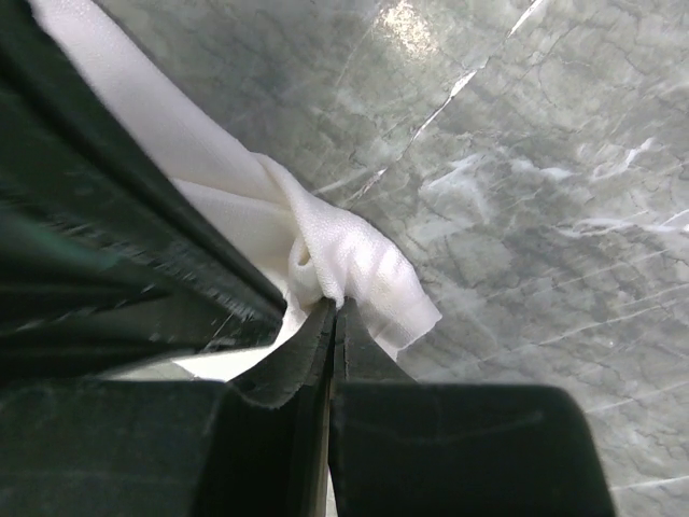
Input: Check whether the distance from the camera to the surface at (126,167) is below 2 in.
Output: Nope
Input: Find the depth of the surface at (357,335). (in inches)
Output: The surface at (357,335) sits about 4.1 in away.
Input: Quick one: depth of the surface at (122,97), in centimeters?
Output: 14.4 cm or so.
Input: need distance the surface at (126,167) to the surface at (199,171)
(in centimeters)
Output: My estimate is 7.2 cm.
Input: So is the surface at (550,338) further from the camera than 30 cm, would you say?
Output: Nope
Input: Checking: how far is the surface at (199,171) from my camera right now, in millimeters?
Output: 147 mm or so.
